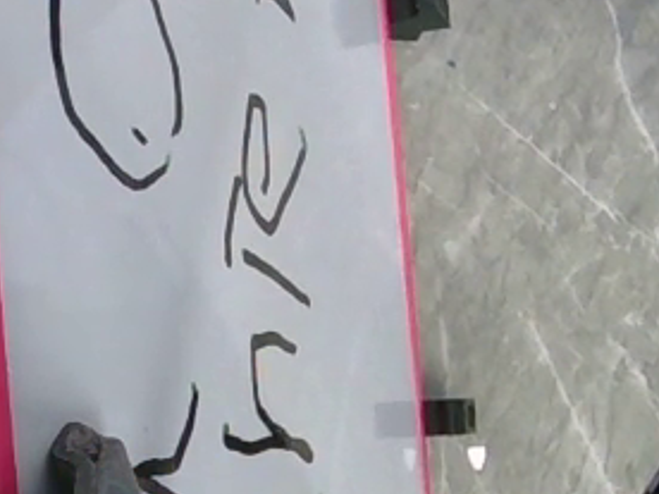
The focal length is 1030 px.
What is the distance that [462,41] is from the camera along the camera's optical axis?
437mm

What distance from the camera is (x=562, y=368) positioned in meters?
0.443

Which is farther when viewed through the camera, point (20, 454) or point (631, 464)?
point (631, 464)

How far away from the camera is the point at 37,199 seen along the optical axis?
135mm

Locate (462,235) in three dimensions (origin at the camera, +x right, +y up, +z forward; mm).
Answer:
(49, 4, 427)

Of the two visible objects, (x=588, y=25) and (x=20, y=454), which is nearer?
(x=20, y=454)

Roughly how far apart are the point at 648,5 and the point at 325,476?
0.302 m

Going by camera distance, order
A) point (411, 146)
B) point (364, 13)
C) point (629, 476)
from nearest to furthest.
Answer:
point (364, 13)
point (411, 146)
point (629, 476)

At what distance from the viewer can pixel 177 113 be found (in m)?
0.189

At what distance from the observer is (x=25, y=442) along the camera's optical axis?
4.86 inches

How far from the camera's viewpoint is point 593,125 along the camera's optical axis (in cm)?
46.3

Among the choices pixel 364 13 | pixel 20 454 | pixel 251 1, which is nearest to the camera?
pixel 20 454

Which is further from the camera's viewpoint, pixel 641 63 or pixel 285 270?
pixel 641 63

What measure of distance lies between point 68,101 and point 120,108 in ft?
0.058

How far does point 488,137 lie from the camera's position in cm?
43.8

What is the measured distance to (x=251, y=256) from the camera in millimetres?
221

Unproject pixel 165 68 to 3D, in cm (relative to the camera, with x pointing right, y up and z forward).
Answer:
(-2.9, 3.2, 18.5)

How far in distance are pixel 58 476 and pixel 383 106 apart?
240mm

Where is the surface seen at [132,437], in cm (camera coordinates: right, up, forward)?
(-3.0, -3.0, 15.7)

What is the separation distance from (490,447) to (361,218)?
0.150 m

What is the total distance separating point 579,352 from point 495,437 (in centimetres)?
5.2

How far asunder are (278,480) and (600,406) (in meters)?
0.255

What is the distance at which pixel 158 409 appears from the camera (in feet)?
0.550
